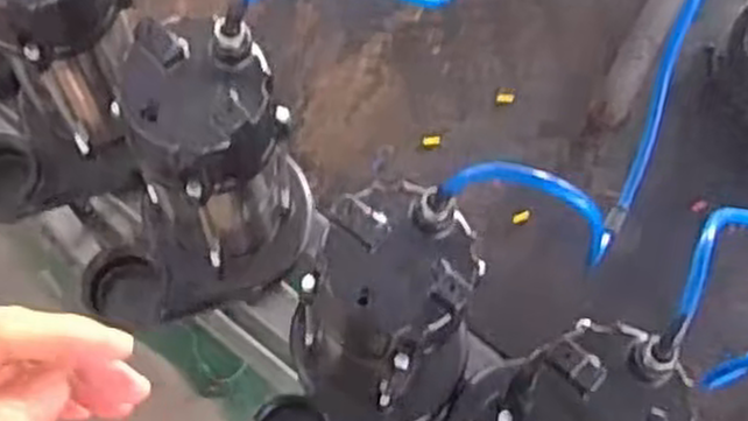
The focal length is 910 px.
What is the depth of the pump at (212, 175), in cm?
64.5
